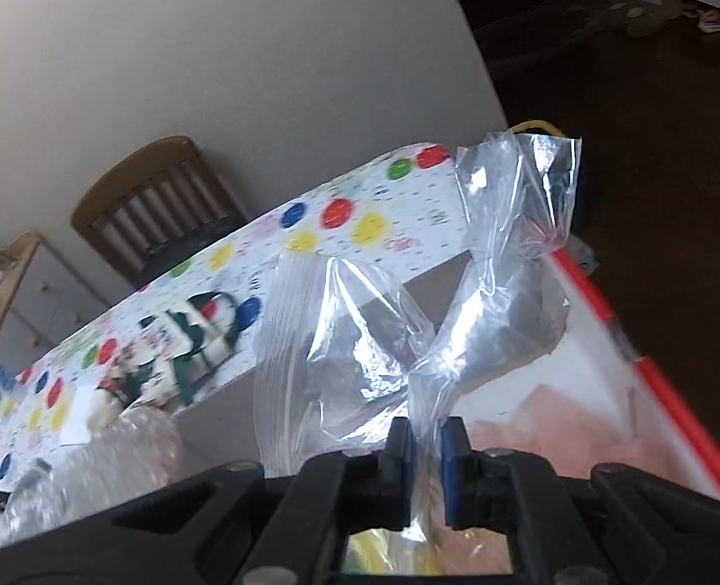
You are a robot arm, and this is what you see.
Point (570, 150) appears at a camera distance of 6 in.
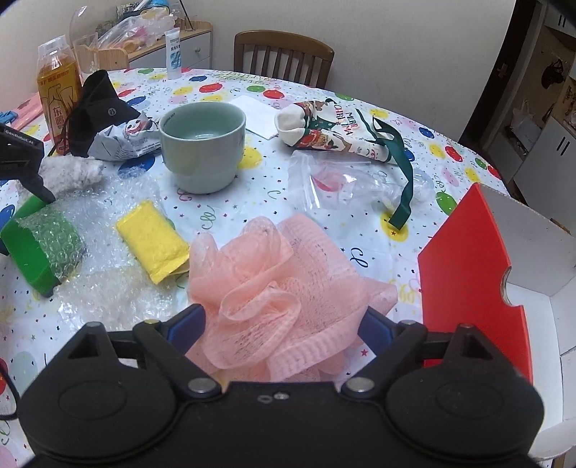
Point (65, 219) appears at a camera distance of 7 in.
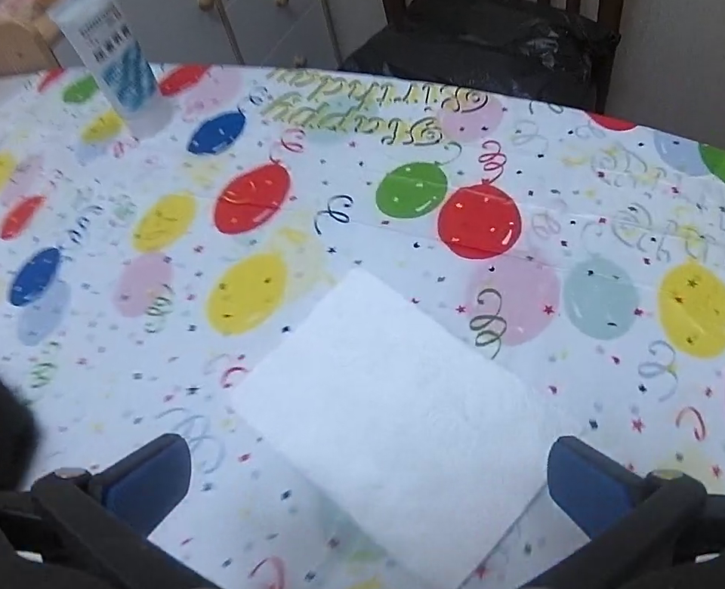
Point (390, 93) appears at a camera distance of 14 in.
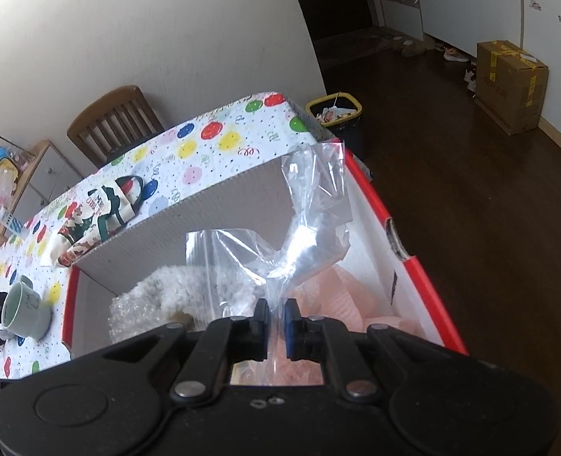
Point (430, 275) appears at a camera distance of 37 in.
